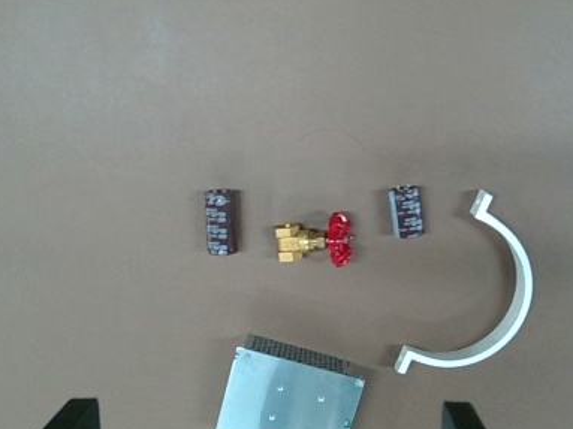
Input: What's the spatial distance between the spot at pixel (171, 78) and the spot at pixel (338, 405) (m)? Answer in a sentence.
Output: The direct distance between the spot at pixel (171, 78) and the spot at pixel (338, 405) works out to 0.361 m.
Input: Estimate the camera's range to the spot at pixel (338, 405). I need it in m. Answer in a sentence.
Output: From the viewpoint of this photo, the spot at pixel (338, 405) is 0.574 m away.
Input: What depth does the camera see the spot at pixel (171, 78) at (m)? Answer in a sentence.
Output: The spot at pixel (171, 78) appears at a camera distance of 0.565 m.
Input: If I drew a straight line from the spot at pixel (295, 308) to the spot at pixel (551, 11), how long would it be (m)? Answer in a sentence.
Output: distance from the spot at pixel (295, 308) to the spot at pixel (551, 11) is roughly 0.379 m
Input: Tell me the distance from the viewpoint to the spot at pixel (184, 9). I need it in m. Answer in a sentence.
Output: The z-distance from the camera to the spot at pixel (184, 9) is 0.553 m.
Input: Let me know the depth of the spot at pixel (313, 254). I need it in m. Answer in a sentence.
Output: The estimated depth of the spot at pixel (313, 254) from the camera is 0.587 m.
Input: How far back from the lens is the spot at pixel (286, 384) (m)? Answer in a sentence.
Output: From the lens, the spot at pixel (286, 384) is about 0.574 m away.
